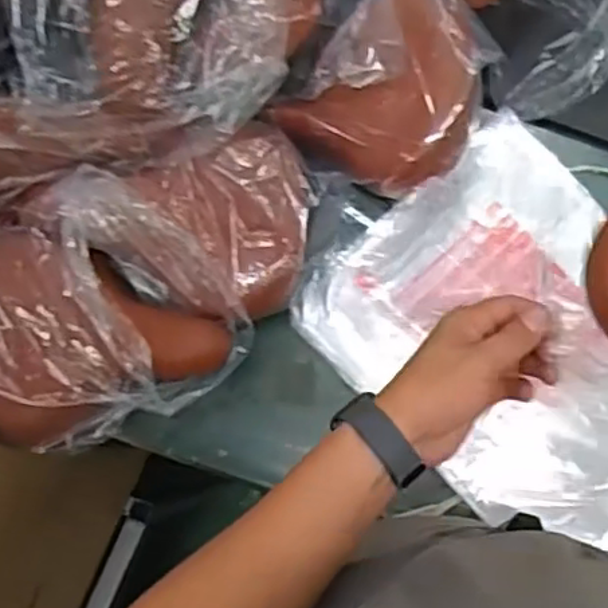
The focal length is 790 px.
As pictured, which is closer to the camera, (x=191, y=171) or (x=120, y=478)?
(x=191, y=171)

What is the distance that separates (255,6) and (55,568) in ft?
2.27

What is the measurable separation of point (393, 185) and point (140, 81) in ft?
0.80

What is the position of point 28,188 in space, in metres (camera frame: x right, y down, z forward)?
(-0.237, -0.098, 0.766)

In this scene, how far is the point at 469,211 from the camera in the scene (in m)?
0.81

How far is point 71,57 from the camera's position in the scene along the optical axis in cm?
66.9

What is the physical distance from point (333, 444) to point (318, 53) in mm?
393

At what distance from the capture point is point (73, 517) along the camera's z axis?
0.99 metres

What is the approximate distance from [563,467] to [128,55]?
0.53 meters

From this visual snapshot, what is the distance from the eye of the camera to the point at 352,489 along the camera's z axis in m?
0.47

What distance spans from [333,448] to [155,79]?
1.001 ft

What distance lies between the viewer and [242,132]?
29.18 inches

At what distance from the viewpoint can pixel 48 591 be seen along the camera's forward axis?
38.78 inches

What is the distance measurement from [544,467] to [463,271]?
216 millimetres

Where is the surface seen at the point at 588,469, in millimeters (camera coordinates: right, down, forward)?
(285, 165, 741)

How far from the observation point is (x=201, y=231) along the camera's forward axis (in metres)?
0.75

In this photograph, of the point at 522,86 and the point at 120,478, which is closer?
the point at 522,86

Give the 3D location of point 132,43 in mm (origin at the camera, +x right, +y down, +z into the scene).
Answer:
(-118, -184, 621)

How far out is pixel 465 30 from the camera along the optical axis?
28.43 inches

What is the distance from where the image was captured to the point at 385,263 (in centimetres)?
81.1
